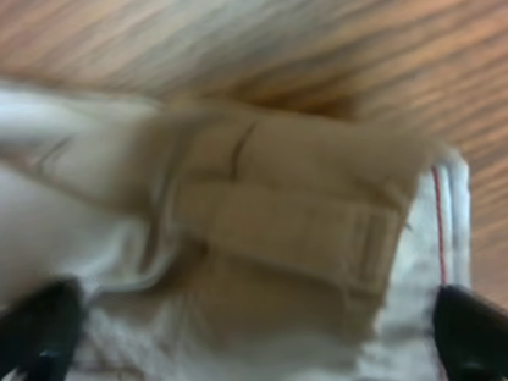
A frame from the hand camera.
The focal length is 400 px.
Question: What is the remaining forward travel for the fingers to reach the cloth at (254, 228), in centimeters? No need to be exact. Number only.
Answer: 4

